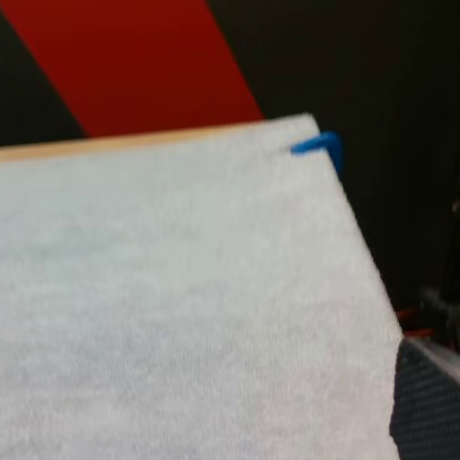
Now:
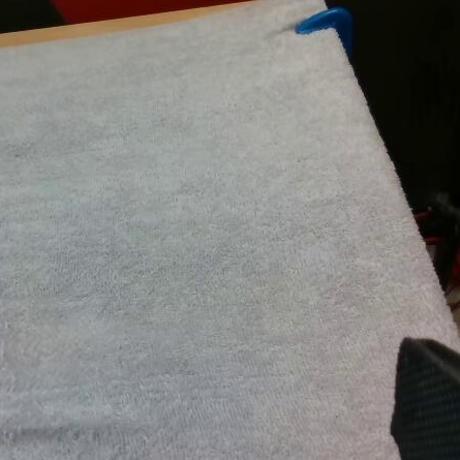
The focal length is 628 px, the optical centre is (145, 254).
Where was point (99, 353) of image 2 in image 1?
[116, 439]
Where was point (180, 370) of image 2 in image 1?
[189, 457]
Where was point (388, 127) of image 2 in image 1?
[380, 232]
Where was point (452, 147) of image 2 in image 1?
[442, 251]
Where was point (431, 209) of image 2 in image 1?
[423, 304]
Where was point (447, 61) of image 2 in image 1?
[432, 174]
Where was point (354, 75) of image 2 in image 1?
[343, 194]
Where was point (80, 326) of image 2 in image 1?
[98, 414]
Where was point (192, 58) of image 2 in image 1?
[200, 173]
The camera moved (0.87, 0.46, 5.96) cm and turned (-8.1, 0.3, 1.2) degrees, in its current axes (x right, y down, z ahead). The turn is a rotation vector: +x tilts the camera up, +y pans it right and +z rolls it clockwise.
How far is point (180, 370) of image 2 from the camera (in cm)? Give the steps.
Match in image 1: (189, 457)
Lens distortion: small
Without the rotation = (189, 457) rotated by (8.1, -0.3, -1.2) degrees = (187, 362)
Parallax in y = 362 - 370 = -8 px, too small to triangulate
Estimated depth ~ 39.2 cm
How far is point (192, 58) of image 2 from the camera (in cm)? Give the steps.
Match in image 1: (200, 173)
Lens distortion: small
Without the rotation = (200, 173) rotated by (8.1, -0.3, -1.2) degrees = (196, 79)
Parallax in y = 79 - 58 = 21 px
Pixels from centre = 79 - 254 = -175 px
Depth = (focal length * move down - pixels from centre * move ahead) / parallax = (628 * 0.46 - (-175) * 5.96) / 21 = (288.88 - (-1043)) / 21 = 1331.88 / 21 = 63.4 cm
